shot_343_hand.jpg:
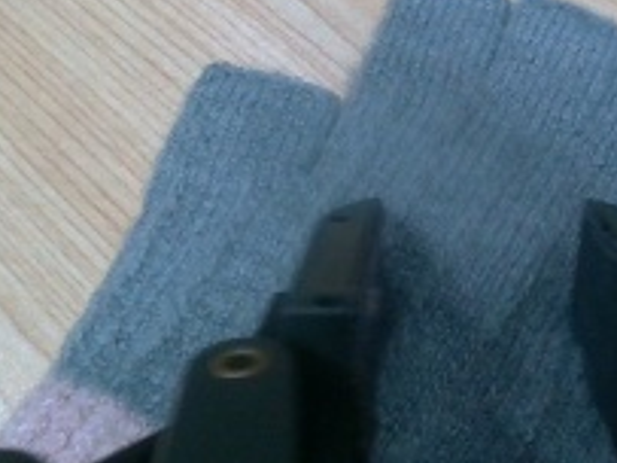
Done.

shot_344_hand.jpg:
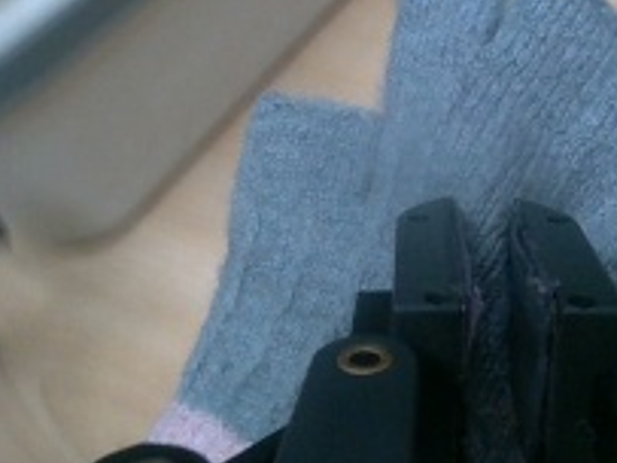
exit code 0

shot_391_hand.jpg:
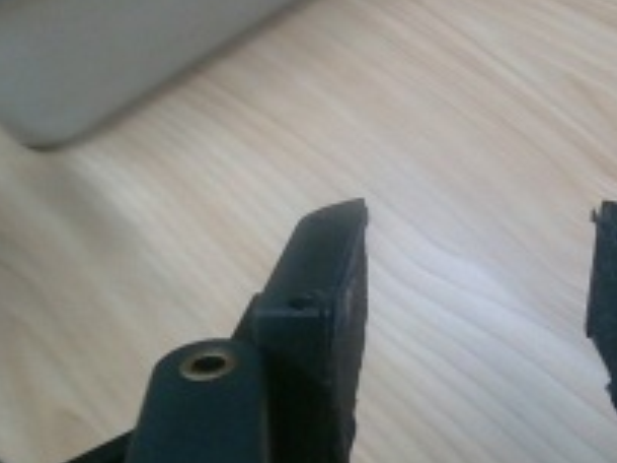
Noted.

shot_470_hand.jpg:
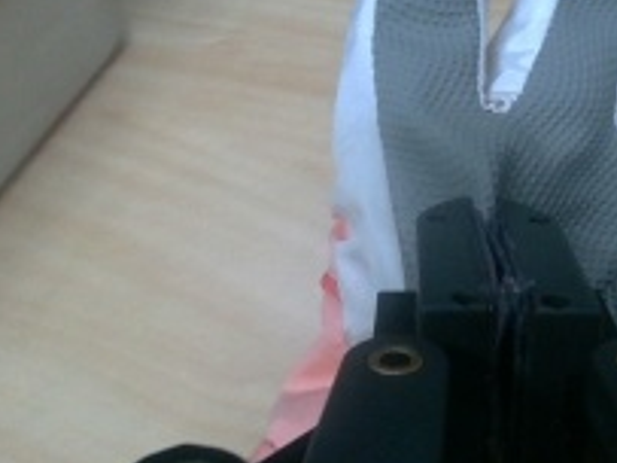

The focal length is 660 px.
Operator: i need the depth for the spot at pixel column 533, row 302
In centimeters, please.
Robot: The spot at pixel column 533, row 302 appears at a camera distance of 7.6 cm.
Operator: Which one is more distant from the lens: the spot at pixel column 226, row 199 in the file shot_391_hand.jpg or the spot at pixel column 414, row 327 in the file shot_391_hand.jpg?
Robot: Of the pair the spot at pixel column 226, row 199 in the file shot_391_hand.jpg and the spot at pixel column 414, row 327 in the file shot_391_hand.jpg, the one farther out is the spot at pixel column 226, row 199 in the file shot_391_hand.jpg.
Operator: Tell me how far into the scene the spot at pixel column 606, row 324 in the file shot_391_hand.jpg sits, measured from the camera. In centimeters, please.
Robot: Relative to the camera, the spot at pixel column 606, row 324 in the file shot_391_hand.jpg sits at a depth of 9.6 cm.
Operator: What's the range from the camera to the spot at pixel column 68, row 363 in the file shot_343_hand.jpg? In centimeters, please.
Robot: In camera coordinates, the spot at pixel column 68, row 363 in the file shot_343_hand.jpg has a depth of 11.2 cm.
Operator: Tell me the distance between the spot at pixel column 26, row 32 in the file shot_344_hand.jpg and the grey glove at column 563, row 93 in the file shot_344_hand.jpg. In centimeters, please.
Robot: The distance of the spot at pixel column 26, row 32 in the file shot_344_hand.jpg from the grey glove at column 563, row 93 in the file shot_344_hand.jpg is about 15.8 cm.
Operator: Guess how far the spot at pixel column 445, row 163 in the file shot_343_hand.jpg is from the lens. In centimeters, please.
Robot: The range from the camera to the spot at pixel column 445, row 163 in the file shot_343_hand.jpg is 10.2 cm.
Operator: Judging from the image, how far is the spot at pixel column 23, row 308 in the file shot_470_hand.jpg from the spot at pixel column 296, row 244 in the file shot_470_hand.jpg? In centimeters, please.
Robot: The spot at pixel column 23, row 308 in the file shot_470_hand.jpg and the spot at pixel column 296, row 244 in the file shot_470_hand.jpg are 11.6 cm apart.
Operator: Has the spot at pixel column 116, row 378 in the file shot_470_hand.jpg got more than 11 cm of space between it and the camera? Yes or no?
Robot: yes
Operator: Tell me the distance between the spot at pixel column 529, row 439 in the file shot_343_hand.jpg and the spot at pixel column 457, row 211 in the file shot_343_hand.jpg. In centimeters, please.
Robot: A string stretched from the spot at pixel column 529, row 439 in the file shot_343_hand.jpg to the spot at pixel column 457, row 211 in the file shot_343_hand.jpg would measure 3.5 cm.
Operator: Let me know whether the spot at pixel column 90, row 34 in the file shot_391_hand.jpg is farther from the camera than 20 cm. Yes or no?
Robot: yes
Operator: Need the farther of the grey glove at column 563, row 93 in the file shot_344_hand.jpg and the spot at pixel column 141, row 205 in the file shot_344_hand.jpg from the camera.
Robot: Between the grey glove at column 563, row 93 in the file shot_344_hand.jpg and the spot at pixel column 141, row 205 in the file shot_344_hand.jpg, the more distant from the lens is the spot at pixel column 141, row 205 in the file shot_344_hand.jpg.
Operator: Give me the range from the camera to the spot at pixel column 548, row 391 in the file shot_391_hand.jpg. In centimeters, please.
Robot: Measured from the camera, the spot at pixel column 548, row 391 in the file shot_391_hand.jpg is 18.8 cm away.
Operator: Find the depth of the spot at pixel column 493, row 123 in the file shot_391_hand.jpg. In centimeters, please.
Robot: The scene depth at the spot at pixel column 493, row 123 in the file shot_391_hand.jpg is 25.6 cm.
